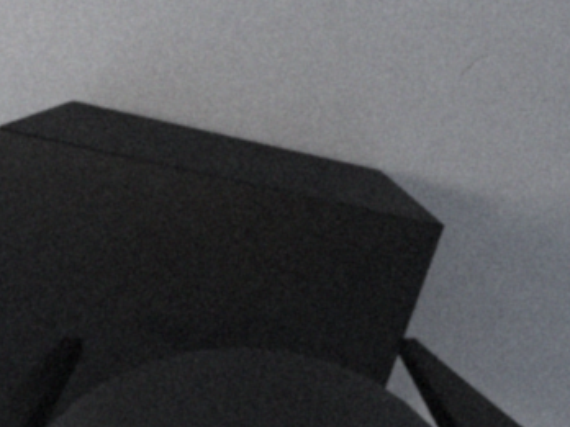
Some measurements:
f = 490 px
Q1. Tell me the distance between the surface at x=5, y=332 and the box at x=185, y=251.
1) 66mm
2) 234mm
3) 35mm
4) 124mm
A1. 1) 66mm

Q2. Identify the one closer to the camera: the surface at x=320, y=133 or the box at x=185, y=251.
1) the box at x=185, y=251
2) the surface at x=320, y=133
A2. 1) the box at x=185, y=251

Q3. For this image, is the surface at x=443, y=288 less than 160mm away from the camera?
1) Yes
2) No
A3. 2) No

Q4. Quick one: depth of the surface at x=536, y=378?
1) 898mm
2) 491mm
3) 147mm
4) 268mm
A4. 4) 268mm

